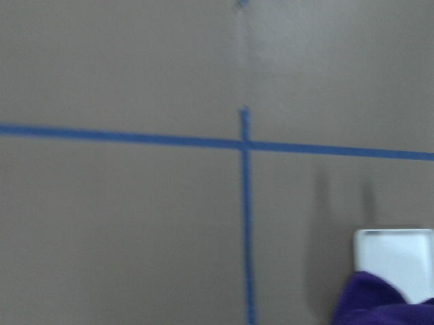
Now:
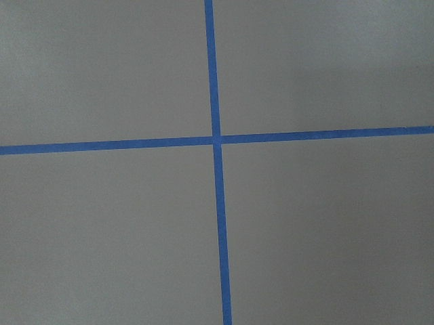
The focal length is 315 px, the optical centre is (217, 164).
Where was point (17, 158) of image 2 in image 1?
out of view
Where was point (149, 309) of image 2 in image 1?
out of view
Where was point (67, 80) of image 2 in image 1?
out of view
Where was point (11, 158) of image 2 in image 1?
out of view
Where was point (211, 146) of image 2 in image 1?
out of view
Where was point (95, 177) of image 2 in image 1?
out of view
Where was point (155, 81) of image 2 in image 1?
out of view
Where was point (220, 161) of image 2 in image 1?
out of view
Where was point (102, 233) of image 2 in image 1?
out of view
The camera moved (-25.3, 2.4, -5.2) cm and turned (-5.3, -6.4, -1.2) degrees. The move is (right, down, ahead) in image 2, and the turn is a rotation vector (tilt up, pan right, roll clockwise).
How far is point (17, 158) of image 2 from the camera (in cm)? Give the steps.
Same point in image 1: out of view, so can't triangulate
Depth ≈ 35.7 cm
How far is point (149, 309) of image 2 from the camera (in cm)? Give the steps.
Same point in image 1: out of view, so can't triangulate
Depth ≈ 35.4 cm
